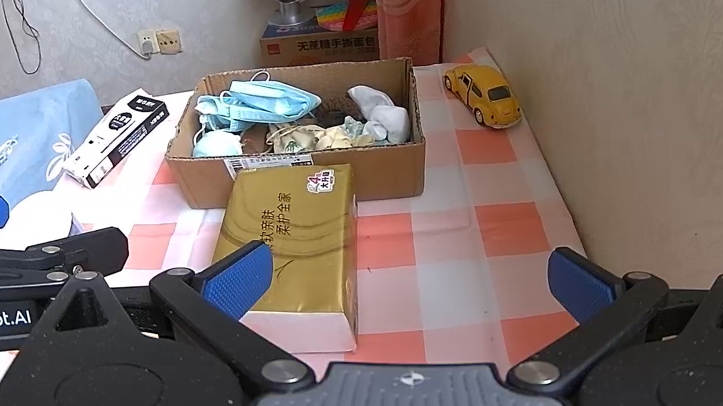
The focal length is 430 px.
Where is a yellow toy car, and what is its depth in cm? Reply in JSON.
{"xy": [484, 95], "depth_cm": 45.0}
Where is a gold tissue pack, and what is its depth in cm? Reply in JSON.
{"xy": [293, 243], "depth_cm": 26.9}
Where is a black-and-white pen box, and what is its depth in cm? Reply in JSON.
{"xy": [119, 139], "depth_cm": 43.3}
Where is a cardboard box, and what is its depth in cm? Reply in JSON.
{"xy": [368, 165], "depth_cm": 34.7}
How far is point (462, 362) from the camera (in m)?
0.26
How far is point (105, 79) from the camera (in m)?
1.31
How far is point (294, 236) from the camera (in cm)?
27.3
